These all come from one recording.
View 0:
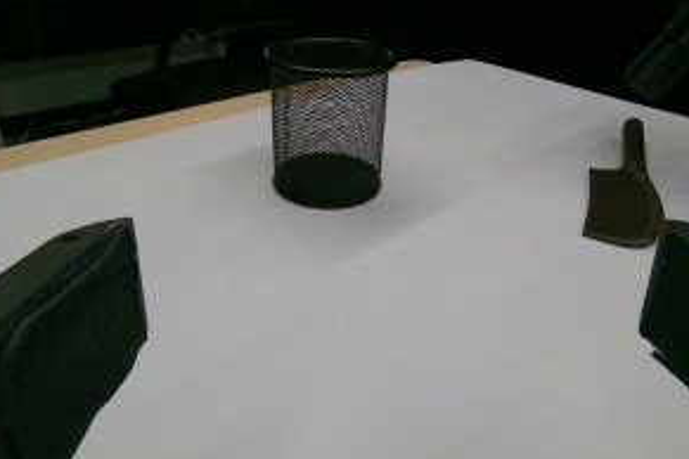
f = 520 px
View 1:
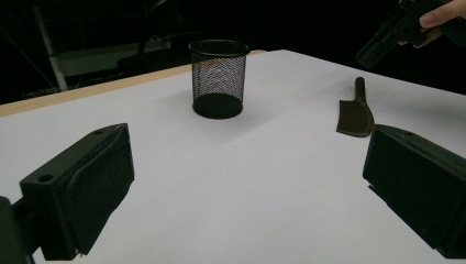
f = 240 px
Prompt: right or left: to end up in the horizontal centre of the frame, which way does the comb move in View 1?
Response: left

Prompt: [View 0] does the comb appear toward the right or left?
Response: right

